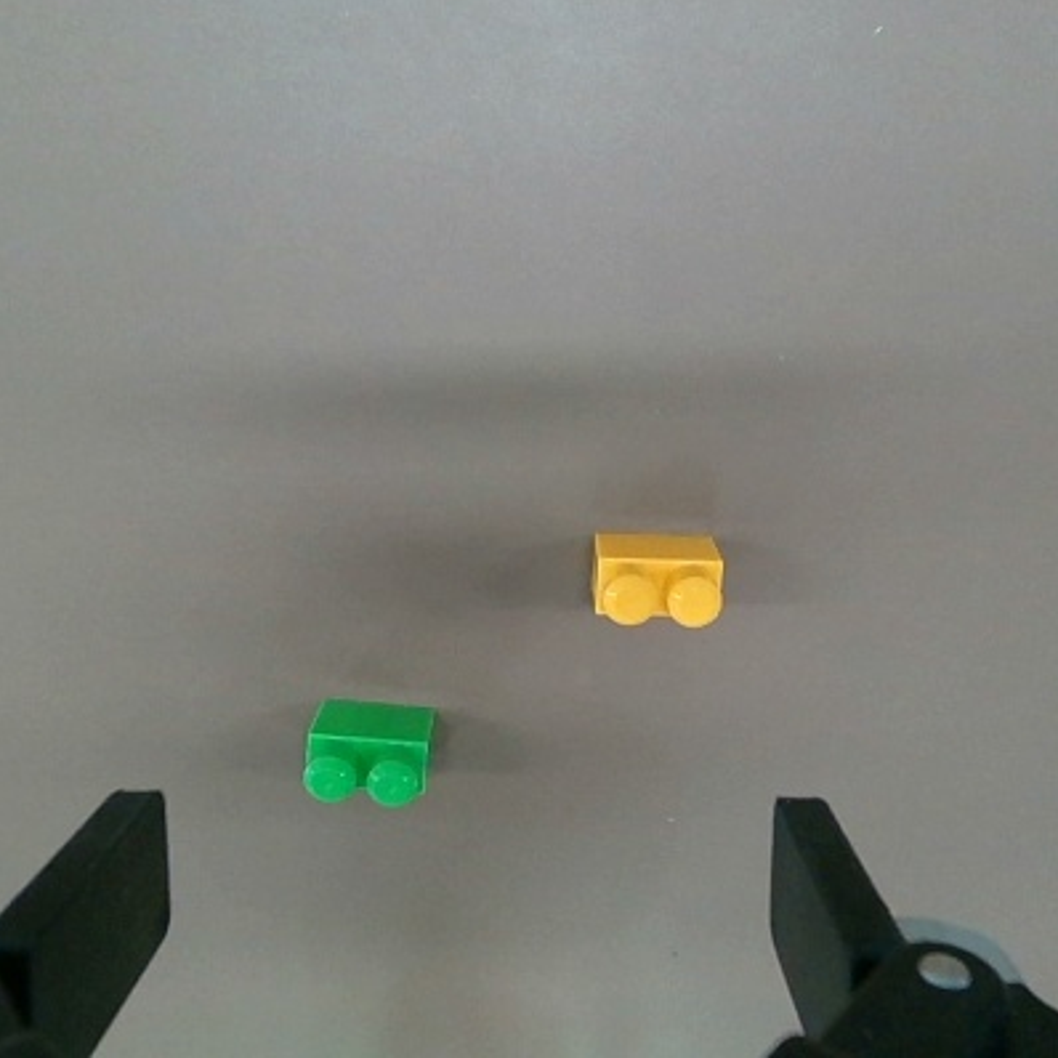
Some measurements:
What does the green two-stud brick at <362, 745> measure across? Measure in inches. 2.5 in, roughly.
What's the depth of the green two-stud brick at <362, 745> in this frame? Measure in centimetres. The camera is 53.4 cm from the green two-stud brick at <362, 745>.
